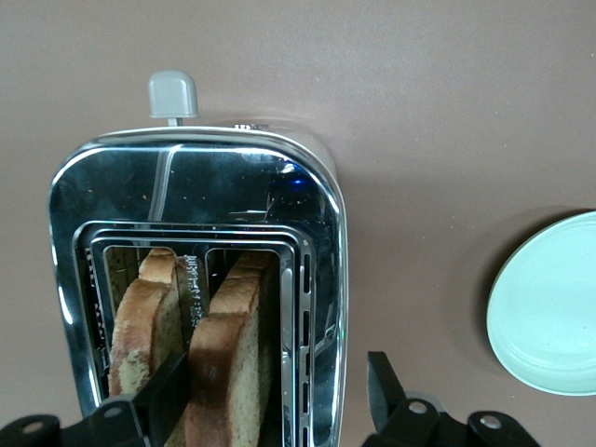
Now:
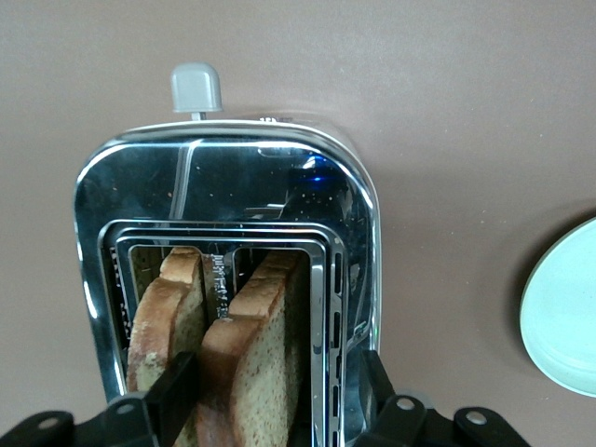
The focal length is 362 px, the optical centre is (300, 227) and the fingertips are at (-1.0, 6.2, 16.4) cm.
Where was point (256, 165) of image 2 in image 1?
[228, 170]
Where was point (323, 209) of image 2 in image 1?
[292, 212]
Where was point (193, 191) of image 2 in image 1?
[167, 194]
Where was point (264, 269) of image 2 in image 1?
[238, 269]
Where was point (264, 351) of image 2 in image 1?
[245, 347]
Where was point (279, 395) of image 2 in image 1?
[254, 392]
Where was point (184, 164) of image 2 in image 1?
[164, 168]
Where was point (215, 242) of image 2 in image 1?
[188, 243]
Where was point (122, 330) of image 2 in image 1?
[96, 330]
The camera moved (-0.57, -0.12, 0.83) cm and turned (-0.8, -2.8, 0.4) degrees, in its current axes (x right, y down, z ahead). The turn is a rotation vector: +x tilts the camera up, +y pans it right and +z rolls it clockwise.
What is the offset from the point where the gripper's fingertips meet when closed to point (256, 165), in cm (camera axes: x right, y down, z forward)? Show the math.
In image 1: (228, 170)
Lens distortion: small
Without the rotation = (228, 170) rotated by (0.8, 2.8, -0.4) degrees = (246, 166)
Disparity in x = 246 - 256 = -10 px
Pixels from centre = 246 - 300 = -54 px
Depth = (focal length · move right - pixels from centre · move ahead) / disparity = (362 · (-0.57) - (-54) · 0.83) / (-10) = (-206.34 - (-44.82)) / (-10) = -161.52 / (-10) = 16.2 cm
Right of the camera = (x - centre x) · depth / focal length = (256 - 300) · 16.2 / 362 = -2.0 cm
Down from the camera = (y - centre y) · depth / focal length = (165 - 227) · 16.2 / 362 = -2.8 cm
From the fingertips = (right, down, depth) - fingertips = (-2.0, -2.8, 16.2) - (-1.0, 6.2, 16.4) = (-1.0, -9.0, -0.2) cm
Between the fingers? no
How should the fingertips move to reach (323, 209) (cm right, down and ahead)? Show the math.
In image 1: (292, 212)
Lens distortion: small
Without the rotation = (292, 212) rotated by (0.8, 2.8, -0.4) degrees = (310, 207)
Disparity in x = 310 - 323 = -13 px
Pixels from centre = 310 - 300 = 10 px
Depth = (focal length · move right - pixels from centre · move ahead) / disparity = (362 · (-0.57) - 10 · 0.83) / (-13) = (-206.34 - 8.3) / (-13) = -214.64 / (-13) = 16.5 cm
Right of the camera = (x - centre x) · depth / focal length = (323 - 300) · 16.5 / 362 = 1.0 cm
Down from the camera = (y - centre y) · depth / focal length = (209 - 227) · 16.5 / 362 = -0.8 cm
From the fingertips = (right, down, depth) - fingertips = (1.0, -0.8, 16.5) - (-1.0, 6.2, 16.4) = (2.0, -7.0, 0.1) cm
Between the fingers? no
